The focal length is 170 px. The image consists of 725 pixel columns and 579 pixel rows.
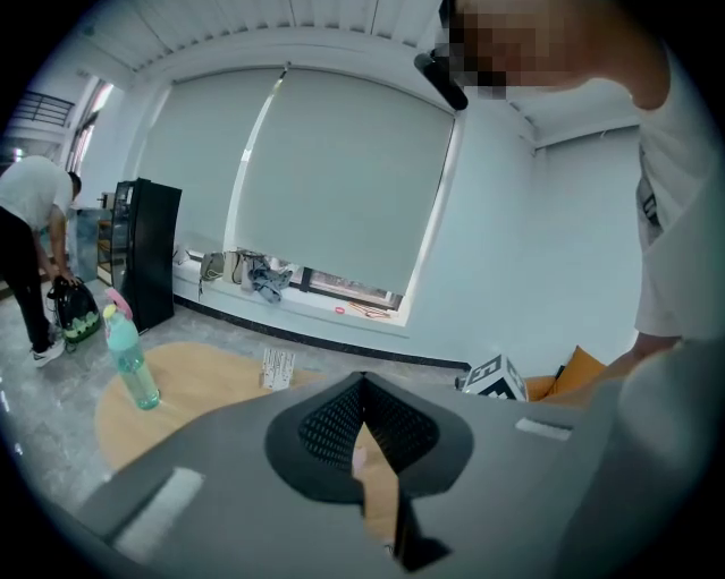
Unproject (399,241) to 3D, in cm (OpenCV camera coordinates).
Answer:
(32.7, -41.8, 144.8)

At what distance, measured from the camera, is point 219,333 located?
3.766 ft

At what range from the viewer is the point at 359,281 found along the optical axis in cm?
152.1

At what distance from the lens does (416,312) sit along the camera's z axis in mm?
1455

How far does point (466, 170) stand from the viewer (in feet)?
3.80

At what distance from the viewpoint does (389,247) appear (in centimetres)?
145.6

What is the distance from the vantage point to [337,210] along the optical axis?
4.418 ft

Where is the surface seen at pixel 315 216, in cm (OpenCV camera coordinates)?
(-39.2, -61.2, 135.0)

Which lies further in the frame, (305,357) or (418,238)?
(418,238)

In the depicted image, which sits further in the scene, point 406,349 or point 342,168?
point 406,349

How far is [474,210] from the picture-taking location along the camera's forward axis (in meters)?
1.26

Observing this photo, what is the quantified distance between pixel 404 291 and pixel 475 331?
2.992 ft

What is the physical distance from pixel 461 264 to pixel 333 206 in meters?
1.21

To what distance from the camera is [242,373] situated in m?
0.46

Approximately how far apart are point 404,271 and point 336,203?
33.02 inches

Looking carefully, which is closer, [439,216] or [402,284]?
[439,216]

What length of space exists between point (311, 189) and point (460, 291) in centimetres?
158.5

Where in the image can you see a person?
[27, 261]
